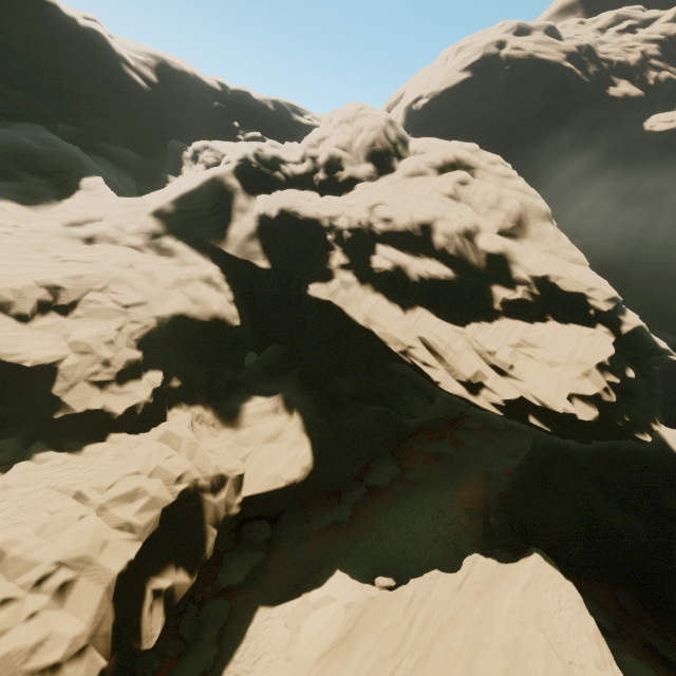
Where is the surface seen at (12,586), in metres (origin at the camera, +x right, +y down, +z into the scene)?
(-10.41, 7.95, 10.80)

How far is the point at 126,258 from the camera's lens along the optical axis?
73.4ft

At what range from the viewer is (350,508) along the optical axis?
24062 mm

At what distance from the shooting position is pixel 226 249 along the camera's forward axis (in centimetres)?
2681

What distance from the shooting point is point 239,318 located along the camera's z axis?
992 inches

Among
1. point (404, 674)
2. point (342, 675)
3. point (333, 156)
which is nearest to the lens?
point (404, 674)

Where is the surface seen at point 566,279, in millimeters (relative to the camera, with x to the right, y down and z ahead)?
(13404, -3436, 19812)

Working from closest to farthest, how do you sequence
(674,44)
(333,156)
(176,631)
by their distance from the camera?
(176,631) < (333,156) < (674,44)

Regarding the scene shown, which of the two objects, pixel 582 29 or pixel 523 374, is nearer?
pixel 523 374

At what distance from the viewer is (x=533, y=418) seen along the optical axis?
16.5 metres

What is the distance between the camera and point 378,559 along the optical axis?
21.9m

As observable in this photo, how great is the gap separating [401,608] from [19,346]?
69.6 feet

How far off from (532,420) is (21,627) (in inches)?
813

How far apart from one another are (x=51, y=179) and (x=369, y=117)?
1078 inches

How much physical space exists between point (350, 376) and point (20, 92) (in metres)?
40.8

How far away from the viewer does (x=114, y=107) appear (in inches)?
1538

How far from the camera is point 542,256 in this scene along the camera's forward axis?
21.4m

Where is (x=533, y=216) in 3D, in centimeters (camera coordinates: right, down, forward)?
(1335, -831, 2303)

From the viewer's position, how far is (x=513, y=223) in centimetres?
2292

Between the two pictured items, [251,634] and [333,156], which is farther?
[333,156]

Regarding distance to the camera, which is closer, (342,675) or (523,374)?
(342,675)

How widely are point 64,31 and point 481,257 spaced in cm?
4431

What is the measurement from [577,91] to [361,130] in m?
47.1
